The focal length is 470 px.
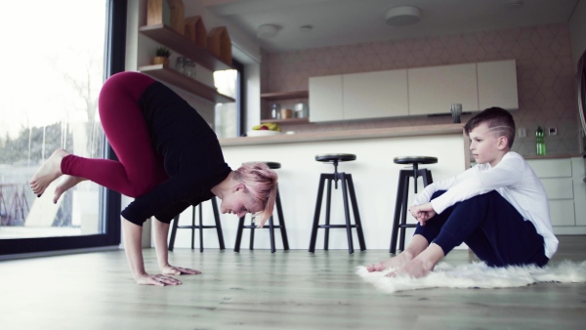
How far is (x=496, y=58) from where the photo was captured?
5848mm

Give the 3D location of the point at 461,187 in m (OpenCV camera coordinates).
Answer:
(0.57, 0.08, 1.60)

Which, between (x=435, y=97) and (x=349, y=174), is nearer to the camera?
(x=349, y=174)

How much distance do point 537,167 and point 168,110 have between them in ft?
14.4

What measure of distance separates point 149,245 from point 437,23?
412 cm

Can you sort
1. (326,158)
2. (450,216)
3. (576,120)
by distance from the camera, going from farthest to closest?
(576,120) > (326,158) > (450,216)

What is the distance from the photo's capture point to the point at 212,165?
1651 millimetres

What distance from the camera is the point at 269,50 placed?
21.9 feet

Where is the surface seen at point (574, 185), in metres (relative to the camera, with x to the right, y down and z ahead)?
(2.86, 0.21, 4.82)

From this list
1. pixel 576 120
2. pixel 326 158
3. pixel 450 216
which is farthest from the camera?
pixel 576 120

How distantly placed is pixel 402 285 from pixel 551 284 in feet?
1.71

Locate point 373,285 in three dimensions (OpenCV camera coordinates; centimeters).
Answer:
(27, 41, 162)

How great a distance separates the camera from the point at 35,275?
205 cm

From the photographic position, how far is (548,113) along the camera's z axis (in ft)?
18.3

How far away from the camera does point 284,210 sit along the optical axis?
12.2 feet

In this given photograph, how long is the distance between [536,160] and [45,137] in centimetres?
454

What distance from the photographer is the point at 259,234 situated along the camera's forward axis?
375cm

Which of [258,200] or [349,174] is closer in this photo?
[258,200]

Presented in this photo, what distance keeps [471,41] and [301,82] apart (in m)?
2.25

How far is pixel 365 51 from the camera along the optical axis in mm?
6359

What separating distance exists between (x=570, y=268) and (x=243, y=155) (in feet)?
8.61

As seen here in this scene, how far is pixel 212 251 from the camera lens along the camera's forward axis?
11.4ft

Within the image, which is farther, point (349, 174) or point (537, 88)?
point (537, 88)
